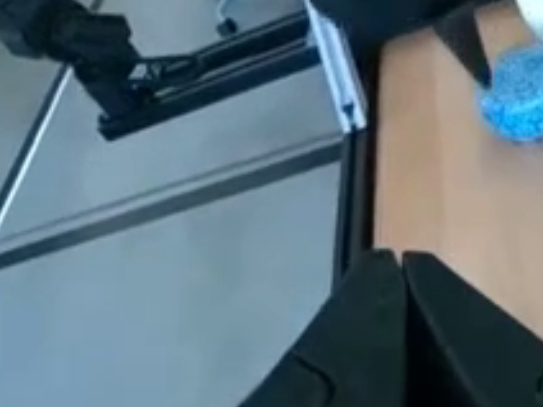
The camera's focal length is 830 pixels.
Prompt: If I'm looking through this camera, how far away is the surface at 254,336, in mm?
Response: The depth is 1771 mm.

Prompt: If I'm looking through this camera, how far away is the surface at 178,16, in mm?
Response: The depth is 3070 mm.

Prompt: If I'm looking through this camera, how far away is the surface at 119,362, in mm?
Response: The depth is 1932 mm.

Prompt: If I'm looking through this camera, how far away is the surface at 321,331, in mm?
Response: The depth is 81 mm.

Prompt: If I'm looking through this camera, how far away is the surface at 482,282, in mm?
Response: The depth is 484 mm.

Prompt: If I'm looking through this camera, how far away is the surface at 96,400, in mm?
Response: The depth is 1878 mm.

